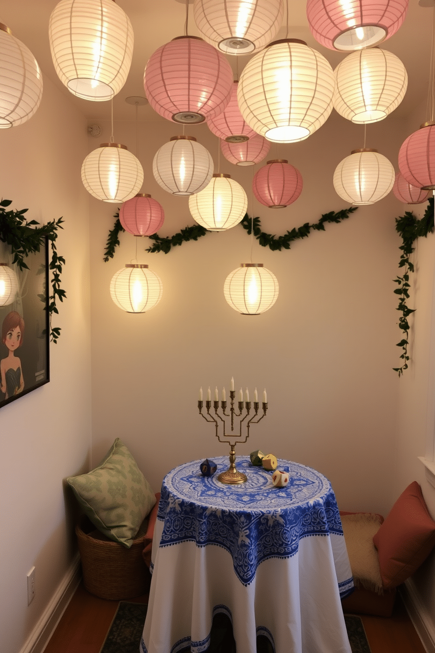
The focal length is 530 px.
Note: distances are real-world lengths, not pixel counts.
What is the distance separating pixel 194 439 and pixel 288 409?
0.68 metres

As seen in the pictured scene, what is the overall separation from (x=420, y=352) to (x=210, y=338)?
53.2 inches

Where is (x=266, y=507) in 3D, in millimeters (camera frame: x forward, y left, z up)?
(2320, -217, -795)

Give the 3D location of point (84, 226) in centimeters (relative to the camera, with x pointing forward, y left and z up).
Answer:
(350, 88, 66)

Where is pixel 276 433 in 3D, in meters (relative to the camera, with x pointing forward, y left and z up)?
(3.63, -0.41, -0.74)

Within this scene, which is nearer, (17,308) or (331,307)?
(17,308)

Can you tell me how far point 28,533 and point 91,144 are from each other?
2.44 meters

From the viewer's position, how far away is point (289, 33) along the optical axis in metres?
2.40

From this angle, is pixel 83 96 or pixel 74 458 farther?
pixel 74 458

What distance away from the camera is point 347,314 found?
3.55 m

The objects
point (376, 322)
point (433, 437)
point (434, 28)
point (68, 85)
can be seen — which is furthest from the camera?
point (376, 322)

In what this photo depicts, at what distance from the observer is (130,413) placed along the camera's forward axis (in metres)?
3.69

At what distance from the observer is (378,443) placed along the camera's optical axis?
3588 mm

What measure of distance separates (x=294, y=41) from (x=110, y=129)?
253cm

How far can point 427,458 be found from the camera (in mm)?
2900

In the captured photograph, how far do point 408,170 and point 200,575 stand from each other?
5.84 ft

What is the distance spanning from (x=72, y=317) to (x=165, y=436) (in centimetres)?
107

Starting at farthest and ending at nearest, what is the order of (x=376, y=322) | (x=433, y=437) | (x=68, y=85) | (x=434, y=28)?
(x=376, y=322) → (x=433, y=437) → (x=434, y=28) → (x=68, y=85)

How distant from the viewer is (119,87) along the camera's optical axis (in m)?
1.33

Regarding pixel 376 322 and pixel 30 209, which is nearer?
pixel 30 209

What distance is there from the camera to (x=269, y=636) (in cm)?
229

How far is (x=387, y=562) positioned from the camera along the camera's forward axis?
2.77 meters

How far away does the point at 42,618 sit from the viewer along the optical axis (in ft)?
8.73
